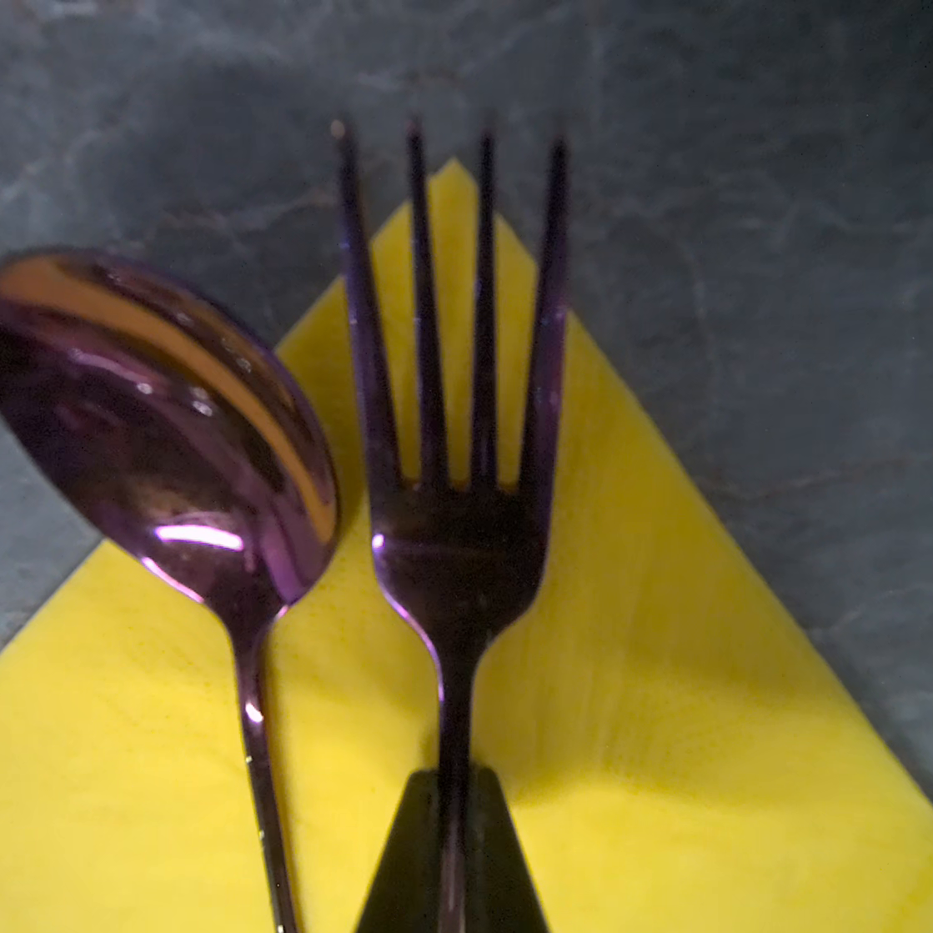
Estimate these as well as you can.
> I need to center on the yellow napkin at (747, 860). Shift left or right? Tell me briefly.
Horizontally, the yellow napkin at (747, 860) is offset from the gripper to the right.
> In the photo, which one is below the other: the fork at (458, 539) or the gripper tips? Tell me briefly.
The gripper tips appear below the fork at (458, 539) in the photo.
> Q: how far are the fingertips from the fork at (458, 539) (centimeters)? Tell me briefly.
The separation between the fingertips and the fork at (458, 539) measures 4.9 centimeters.
